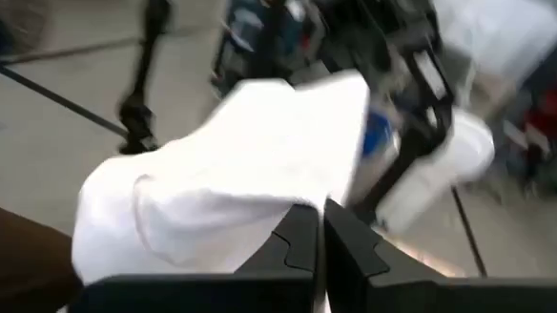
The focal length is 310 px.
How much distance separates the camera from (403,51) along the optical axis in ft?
1.180

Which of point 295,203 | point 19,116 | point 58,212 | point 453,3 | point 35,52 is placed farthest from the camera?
point 453,3

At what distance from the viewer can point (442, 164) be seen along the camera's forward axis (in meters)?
1.581

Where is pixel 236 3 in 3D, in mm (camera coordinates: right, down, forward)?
(-336, -1219, 2464)

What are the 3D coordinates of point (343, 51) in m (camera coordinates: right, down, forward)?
(0.077, -0.123, 0.358)

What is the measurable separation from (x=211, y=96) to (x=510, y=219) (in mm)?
2896

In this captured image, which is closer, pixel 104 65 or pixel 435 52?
pixel 435 52

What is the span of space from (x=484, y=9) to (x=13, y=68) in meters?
4.381

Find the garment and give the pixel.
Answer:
(316, 195)

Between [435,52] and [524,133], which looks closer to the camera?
[435,52]

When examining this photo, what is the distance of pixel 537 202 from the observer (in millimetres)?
3112

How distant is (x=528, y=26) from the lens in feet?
10.400

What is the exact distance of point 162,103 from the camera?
2.461 m

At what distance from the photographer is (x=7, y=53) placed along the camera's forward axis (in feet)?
7.777

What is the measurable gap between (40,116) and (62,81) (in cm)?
50.5

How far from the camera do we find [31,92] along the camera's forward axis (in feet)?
6.830

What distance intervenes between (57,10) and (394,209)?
3789 millimetres

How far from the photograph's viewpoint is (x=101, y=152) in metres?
1.849
